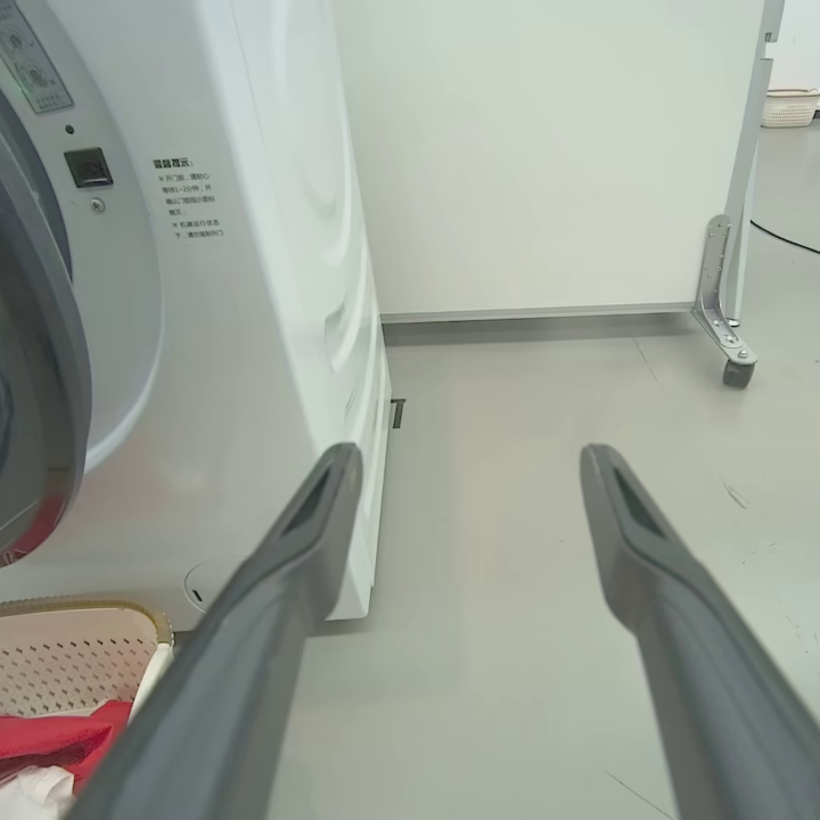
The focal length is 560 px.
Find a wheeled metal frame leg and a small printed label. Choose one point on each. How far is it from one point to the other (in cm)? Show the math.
Wheeled metal frame leg: pixel (708, 314), depth ~ 96.8 cm
Small printed label: pixel (188, 191), depth ~ 30.5 cm
Difference across the image ~ 60.0 cm
Depth difference = 96.8 - 30.5 = 66.3 cm
Total distance = sqrt(difference across the image**2 + depth difference**2) = sqrt(60.0**2 + 66.3**2) = 89.4 cm
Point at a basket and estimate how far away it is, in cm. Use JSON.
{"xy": [46, 656], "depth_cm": 47.3}
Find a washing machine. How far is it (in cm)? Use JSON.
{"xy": [56, 362], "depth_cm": 26.5}
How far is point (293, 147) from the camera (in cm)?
39.9
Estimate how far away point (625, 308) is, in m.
0.998
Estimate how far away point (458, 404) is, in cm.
89.5
